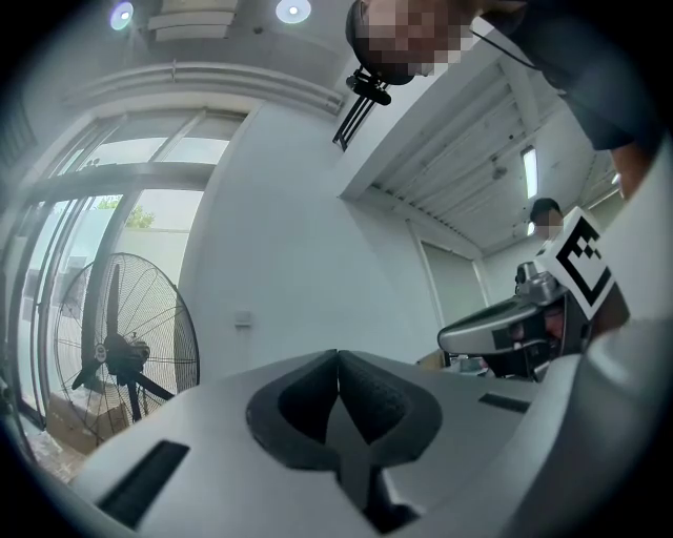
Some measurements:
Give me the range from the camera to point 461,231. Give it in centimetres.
approx. 301.3 centimetres
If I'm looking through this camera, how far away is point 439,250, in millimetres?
approx. 2716 millimetres
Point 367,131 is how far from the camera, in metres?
approx. 1.201 metres
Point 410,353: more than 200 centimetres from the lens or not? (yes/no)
no
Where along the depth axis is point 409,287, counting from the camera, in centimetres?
approx. 164.6 centimetres
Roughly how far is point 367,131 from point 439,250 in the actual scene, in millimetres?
approx. 2444 millimetres
